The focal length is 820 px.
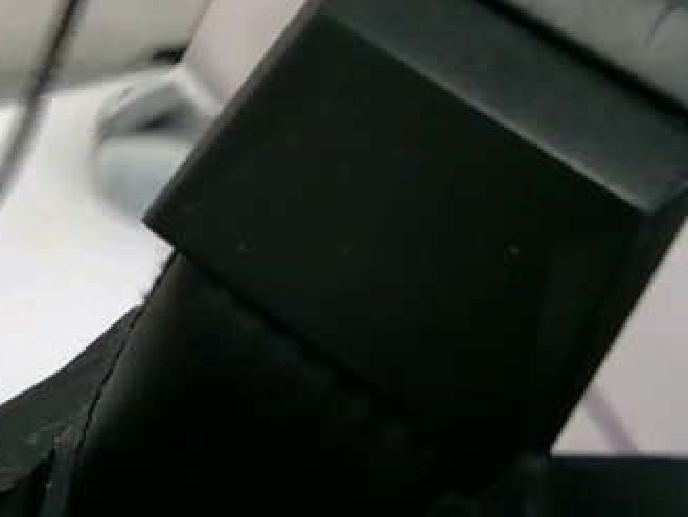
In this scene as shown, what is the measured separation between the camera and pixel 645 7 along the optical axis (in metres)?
0.07

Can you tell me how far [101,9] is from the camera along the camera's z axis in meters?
0.91

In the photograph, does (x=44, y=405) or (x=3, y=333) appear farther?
(x=3, y=333)

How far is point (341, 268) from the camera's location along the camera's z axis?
0.226ft

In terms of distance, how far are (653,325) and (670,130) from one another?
78.0cm

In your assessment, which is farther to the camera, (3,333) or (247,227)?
(3,333)

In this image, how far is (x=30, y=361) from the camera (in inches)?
27.92

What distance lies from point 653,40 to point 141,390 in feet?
0.18

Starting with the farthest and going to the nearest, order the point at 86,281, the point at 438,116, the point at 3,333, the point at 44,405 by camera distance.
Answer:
the point at 86,281
the point at 3,333
the point at 44,405
the point at 438,116

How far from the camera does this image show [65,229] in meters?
0.81

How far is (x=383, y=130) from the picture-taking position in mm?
66

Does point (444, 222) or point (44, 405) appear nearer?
point (444, 222)

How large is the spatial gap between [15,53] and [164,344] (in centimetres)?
89.5

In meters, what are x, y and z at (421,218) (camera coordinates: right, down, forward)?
(0.006, -0.003, 0.067)

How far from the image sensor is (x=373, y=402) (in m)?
0.07

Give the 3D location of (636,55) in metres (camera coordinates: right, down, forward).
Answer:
(0.023, -0.016, 0.068)

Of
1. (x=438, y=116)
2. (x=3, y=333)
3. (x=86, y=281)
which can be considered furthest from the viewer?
(x=86, y=281)

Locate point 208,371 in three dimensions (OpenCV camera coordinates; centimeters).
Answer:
(-1.3, 1.0, 7.5)

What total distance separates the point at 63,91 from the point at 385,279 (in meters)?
0.93

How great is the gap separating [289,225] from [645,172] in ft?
0.09

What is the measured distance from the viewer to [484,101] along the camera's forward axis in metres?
0.07

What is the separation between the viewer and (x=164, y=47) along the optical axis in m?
1.06
